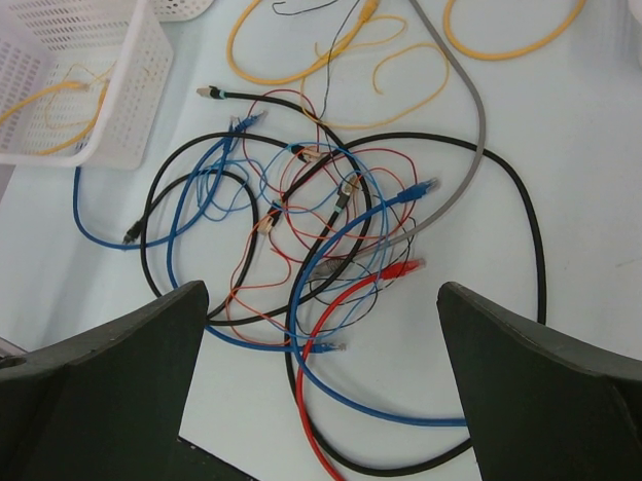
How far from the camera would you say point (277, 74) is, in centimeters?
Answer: 51.7 centimeters
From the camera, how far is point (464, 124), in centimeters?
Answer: 41.6 centimeters
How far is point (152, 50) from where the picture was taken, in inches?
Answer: 20.8 inches
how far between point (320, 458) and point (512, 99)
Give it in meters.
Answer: 0.405 meters
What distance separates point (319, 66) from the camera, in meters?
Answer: 0.495 meters
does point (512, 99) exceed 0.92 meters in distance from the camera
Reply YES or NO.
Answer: NO
